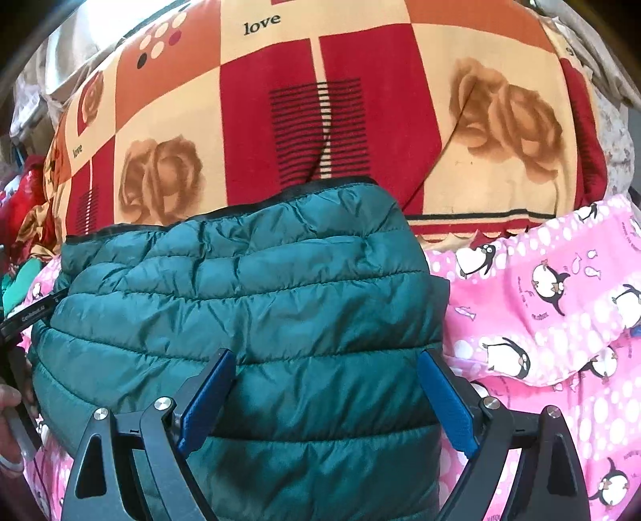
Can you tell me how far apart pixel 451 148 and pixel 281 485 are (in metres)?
0.332

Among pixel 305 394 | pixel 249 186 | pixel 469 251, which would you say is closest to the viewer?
pixel 305 394

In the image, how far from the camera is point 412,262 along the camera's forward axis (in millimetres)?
152

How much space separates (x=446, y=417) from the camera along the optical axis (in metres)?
0.079

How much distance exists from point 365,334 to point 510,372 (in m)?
0.146

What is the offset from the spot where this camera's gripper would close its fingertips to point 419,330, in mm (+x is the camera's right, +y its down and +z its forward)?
(53, -11, 1)

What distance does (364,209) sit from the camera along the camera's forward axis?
6.93 inches

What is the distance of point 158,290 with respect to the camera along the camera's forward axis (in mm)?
144

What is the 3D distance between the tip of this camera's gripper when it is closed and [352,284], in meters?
0.041

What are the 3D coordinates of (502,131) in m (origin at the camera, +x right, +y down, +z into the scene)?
(0.226, -0.192, 0.204)

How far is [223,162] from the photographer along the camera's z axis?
0.860ft

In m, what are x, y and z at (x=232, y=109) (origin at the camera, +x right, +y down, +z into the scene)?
(-0.113, -0.219, 0.237)

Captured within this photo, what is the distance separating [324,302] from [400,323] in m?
0.043

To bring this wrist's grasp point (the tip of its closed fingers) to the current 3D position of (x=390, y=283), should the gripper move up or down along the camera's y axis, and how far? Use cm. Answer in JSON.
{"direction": "up", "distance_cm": 3.7}

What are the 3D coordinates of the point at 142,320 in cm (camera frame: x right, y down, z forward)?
(-11.6, 2.3, 12.7)

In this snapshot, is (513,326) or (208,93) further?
(208,93)

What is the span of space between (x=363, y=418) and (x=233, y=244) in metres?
0.147

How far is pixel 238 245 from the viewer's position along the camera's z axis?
0.177 m

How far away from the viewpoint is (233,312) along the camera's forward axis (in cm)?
13.5

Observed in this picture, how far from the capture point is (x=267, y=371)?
12.0cm

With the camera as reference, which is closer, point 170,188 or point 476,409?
point 476,409

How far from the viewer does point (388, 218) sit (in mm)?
176

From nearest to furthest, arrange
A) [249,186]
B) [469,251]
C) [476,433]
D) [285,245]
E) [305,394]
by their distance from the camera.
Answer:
[476,433] < [305,394] < [285,245] < [469,251] < [249,186]

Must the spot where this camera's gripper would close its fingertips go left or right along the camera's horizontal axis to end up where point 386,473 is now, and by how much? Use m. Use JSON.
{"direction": "right", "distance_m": 0.030}

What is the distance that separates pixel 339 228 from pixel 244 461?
6.15 inches

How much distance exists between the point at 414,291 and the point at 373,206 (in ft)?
0.246

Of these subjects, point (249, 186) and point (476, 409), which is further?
point (249, 186)
